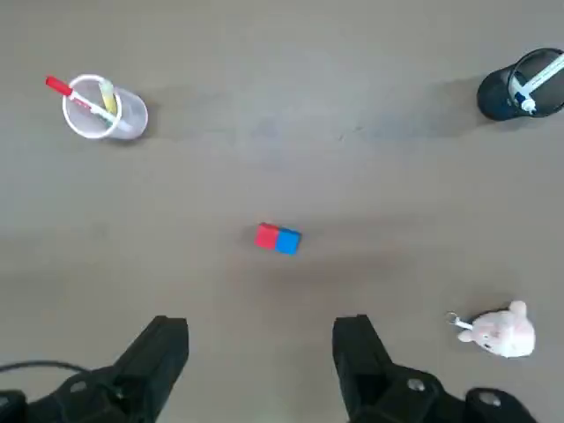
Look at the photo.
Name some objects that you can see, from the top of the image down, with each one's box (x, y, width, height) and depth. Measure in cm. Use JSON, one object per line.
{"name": "black mesh pen holder", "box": [477, 48, 87, 74], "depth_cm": 47.8}
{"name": "red marker", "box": [46, 76, 86, 55], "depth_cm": 44.7}
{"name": "yellow and white marker", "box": [100, 79, 17, 36], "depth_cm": 48.4}
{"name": "red and blue block", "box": [255, 223, 46, 32], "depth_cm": 57.7}
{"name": "white plush toy keychain", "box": [447, 301, 89, 57], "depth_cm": 55.2}

